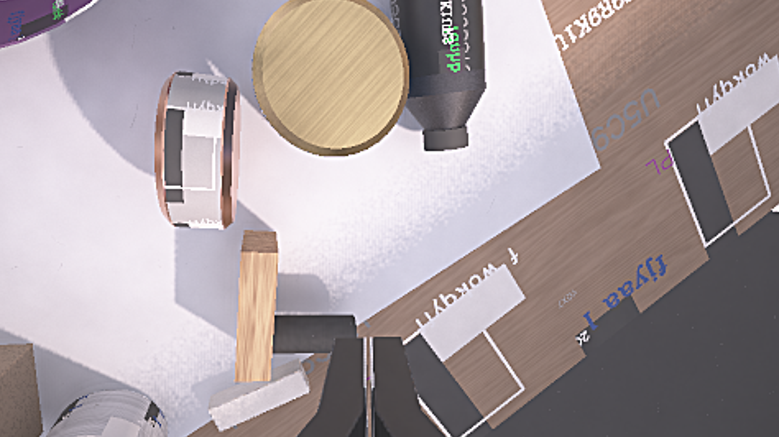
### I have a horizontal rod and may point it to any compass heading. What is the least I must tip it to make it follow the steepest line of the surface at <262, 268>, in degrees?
0

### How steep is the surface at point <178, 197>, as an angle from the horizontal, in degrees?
28

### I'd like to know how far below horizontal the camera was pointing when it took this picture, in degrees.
69

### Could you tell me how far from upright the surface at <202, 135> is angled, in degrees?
74

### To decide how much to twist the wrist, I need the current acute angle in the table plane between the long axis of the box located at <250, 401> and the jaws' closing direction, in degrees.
18

